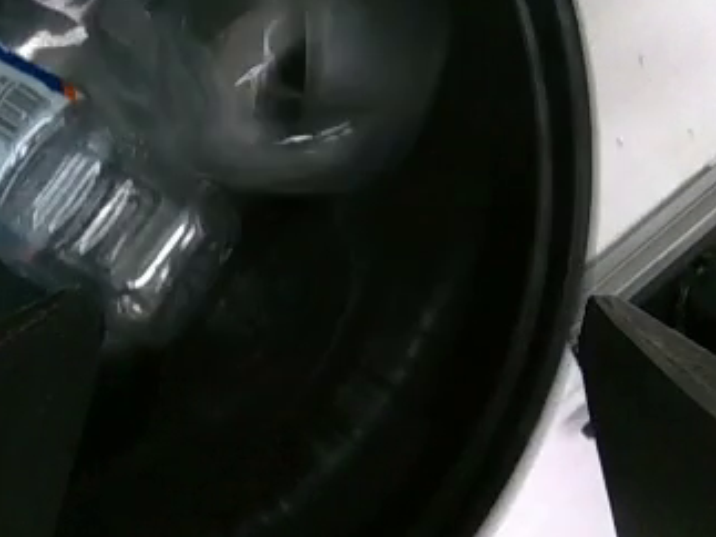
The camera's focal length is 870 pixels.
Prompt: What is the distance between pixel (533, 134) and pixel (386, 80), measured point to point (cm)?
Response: Around 5.3 cm.

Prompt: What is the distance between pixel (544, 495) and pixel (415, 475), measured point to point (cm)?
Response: Around 35.5 cm.

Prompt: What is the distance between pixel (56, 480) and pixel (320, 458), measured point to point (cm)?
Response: Around 9.8 cm.

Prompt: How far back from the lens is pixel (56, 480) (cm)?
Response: Around 13.5 cm.

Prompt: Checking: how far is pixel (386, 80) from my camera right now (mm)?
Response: Around 234 mm.

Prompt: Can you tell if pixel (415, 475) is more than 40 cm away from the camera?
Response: No.

